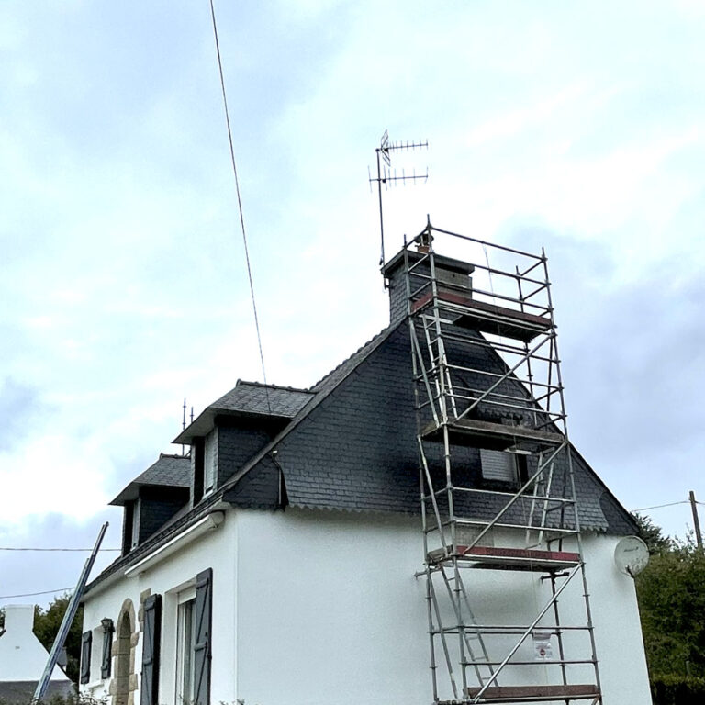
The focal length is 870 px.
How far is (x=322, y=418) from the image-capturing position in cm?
1131

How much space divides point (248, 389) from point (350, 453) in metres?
2.32

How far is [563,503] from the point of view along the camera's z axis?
1181cm

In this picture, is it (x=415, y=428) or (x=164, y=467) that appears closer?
(x=415, y=428)

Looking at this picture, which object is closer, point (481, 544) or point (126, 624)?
point (481, 544)

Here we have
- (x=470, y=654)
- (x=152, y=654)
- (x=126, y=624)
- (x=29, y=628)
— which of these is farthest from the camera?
(x=29, y=628)

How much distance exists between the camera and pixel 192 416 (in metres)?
19.6

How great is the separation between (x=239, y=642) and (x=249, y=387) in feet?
13.6

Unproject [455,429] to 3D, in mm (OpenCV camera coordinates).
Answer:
(1308, 971, 11078)

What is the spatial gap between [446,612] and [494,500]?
5.48ft

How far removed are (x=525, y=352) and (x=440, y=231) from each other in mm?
2152

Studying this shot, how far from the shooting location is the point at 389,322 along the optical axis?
1438cm

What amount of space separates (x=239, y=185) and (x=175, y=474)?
8.84 m

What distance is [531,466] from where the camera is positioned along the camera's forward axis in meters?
12.6

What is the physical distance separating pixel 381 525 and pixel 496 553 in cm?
150

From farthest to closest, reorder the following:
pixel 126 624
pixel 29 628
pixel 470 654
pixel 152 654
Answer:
pixel 29 628 > pixel 126 624 > pixel 152 654 > pixel 470 654

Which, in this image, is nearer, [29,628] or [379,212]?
[379,212]

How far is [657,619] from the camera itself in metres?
18.3

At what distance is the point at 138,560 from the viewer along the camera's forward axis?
45.3ft

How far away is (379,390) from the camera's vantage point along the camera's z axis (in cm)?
1199

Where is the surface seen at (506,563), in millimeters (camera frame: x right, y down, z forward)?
(1917, 2627, 10906)

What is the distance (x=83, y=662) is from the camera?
57.4 feet

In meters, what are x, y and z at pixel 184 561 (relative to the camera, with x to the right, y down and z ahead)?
(-2.28, 2.85, 11.92)
